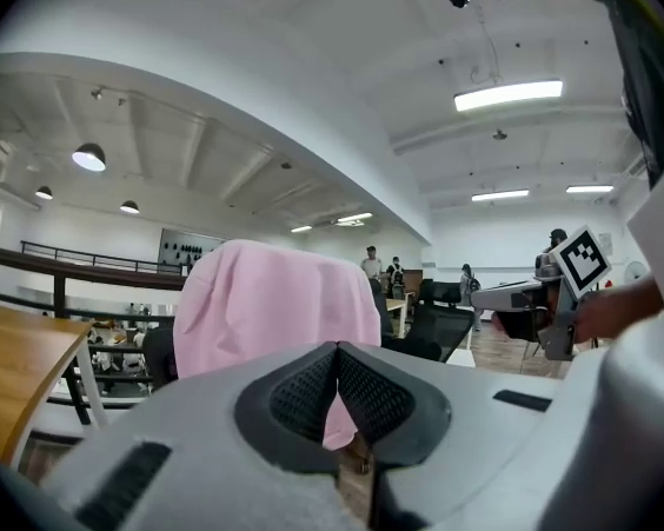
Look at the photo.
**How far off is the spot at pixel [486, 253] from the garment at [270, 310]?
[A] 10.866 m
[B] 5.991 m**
B

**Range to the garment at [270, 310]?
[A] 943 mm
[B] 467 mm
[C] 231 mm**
C

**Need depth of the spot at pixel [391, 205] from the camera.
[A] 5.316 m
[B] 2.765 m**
B

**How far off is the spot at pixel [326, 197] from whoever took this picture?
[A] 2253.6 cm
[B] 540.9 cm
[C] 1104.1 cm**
B

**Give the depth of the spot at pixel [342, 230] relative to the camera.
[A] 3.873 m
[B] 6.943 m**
B

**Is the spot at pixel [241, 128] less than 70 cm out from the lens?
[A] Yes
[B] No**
B

